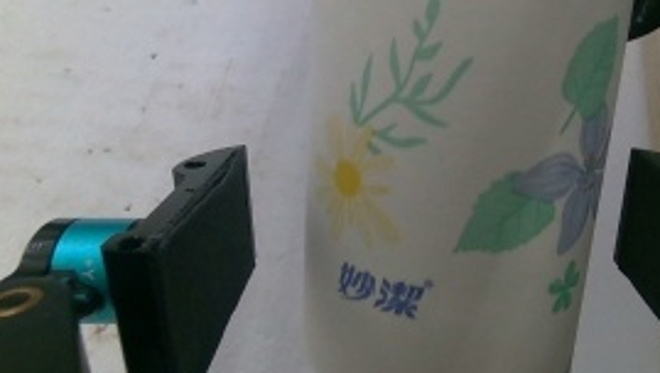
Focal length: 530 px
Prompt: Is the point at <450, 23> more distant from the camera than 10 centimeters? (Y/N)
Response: N

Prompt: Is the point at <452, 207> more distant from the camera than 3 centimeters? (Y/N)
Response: Y

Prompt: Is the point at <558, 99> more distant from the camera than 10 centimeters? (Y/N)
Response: N

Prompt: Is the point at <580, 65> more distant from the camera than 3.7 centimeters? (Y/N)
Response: Y

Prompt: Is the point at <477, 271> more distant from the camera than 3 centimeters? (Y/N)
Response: Y

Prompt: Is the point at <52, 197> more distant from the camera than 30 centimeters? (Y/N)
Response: N

